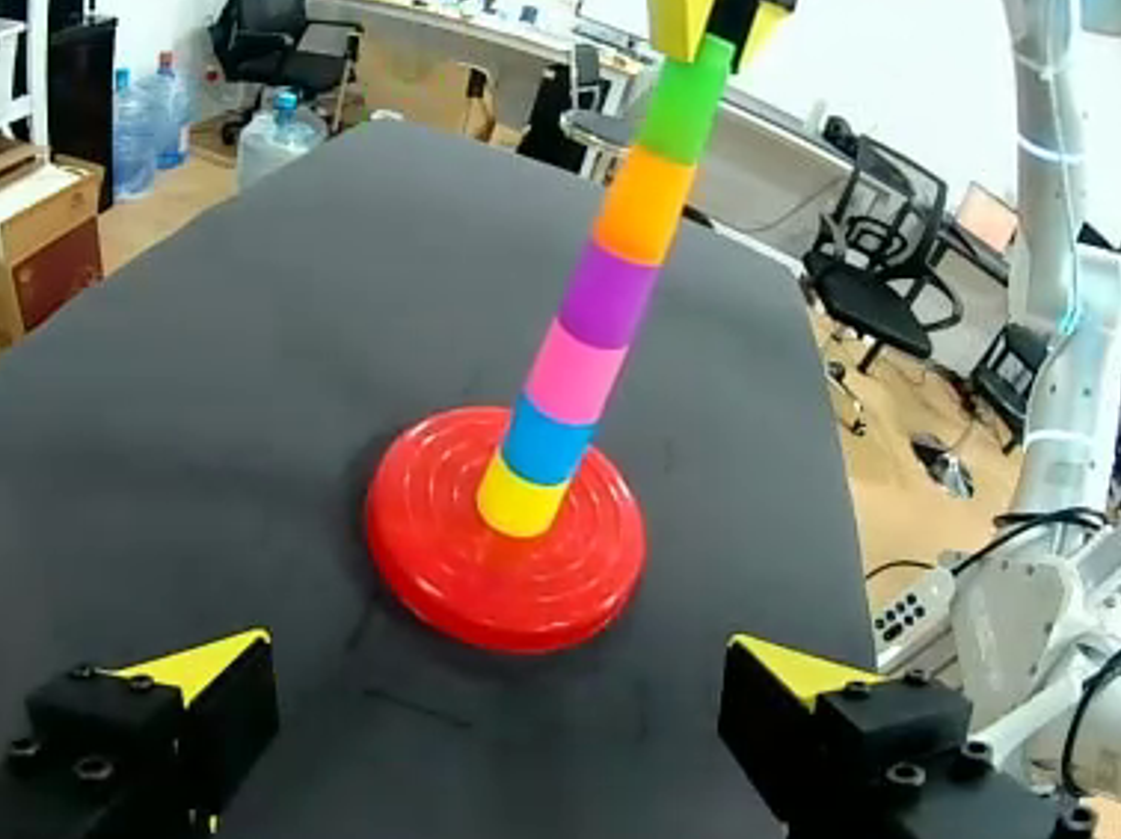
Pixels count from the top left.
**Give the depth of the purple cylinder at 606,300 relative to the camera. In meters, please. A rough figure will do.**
approx. 0.27 meters

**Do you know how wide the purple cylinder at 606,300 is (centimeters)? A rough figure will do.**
approx. 3 centimeters

